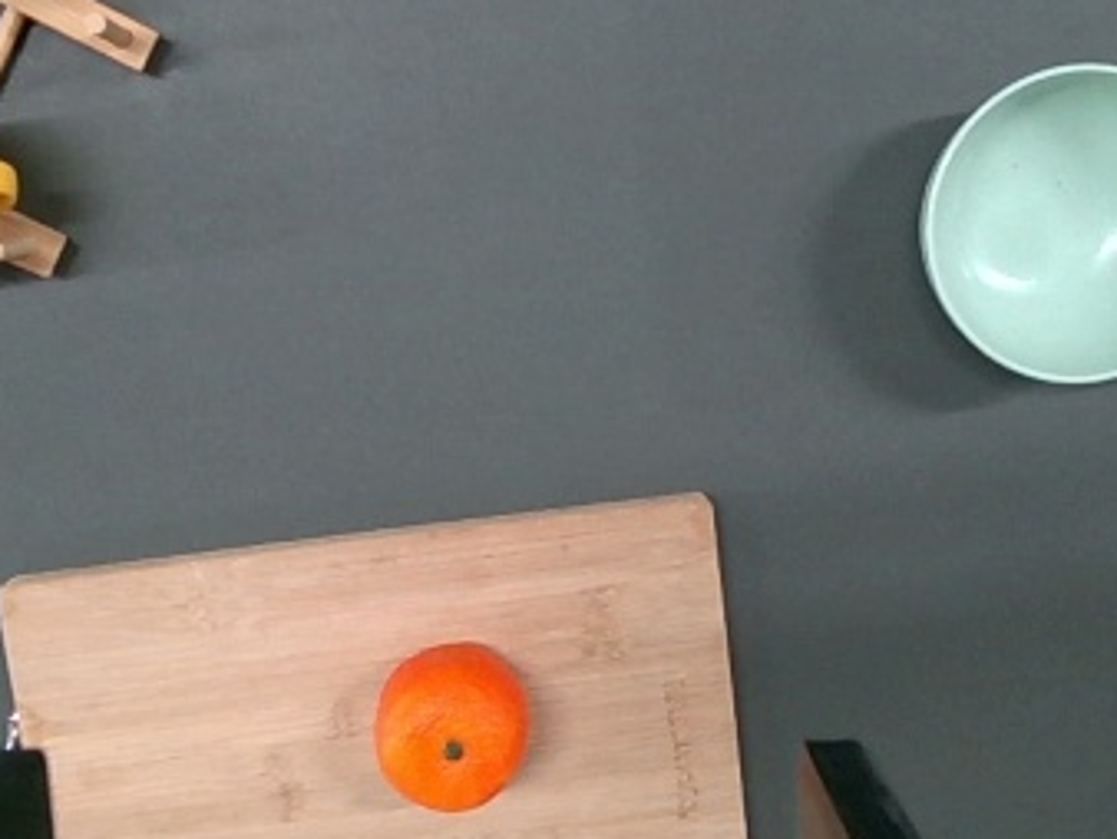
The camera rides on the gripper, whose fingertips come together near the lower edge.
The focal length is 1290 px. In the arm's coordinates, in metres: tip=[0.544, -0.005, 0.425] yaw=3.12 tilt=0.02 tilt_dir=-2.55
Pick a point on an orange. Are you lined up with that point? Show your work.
Orange: pixel (454, 711)
Going straight down, the gripper lands at: (479, 406)
Gap right in the picture ~ -0.012 m
Gap up in the picture ~ -0.120 m
Picture right, in the arm's axes = (cos(yaw), sin(yaw)) = (cos(3.12), sin(3.12)) = (-1.000, 0.022)
Picture up, in the arm's axes = (-sin(yaw), cos(yaw)) = (-0.022, -1.000)
Move = gap right * picture right + gap up * picture up = -0.012 * (-1.000, 0.022) + (-0.120) * (-0.022, -1.000) = (0.015, 0.120) m
Goal = tip + move = (0.544, -0.005) + (0.015, 0.120) = (0.559, 0.115) m
Length of the move = sqrt(0.015**2 + 0.120**2) = 0.121 m
Lined up (within 0.02 m)? 0.121 >= 0.02, so no
